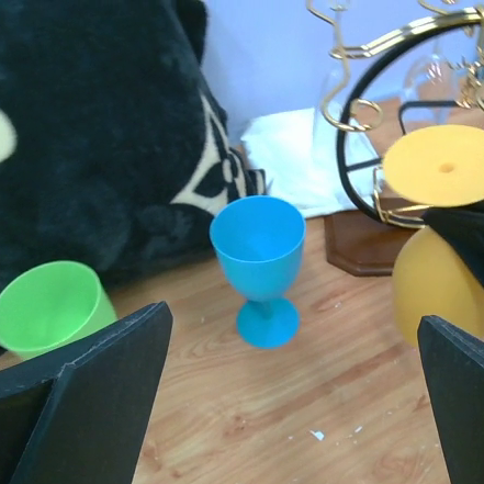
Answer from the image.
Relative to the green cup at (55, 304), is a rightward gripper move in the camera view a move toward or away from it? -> away from
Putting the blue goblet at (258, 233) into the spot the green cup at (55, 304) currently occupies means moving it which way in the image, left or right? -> left
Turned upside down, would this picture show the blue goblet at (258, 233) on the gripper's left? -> no
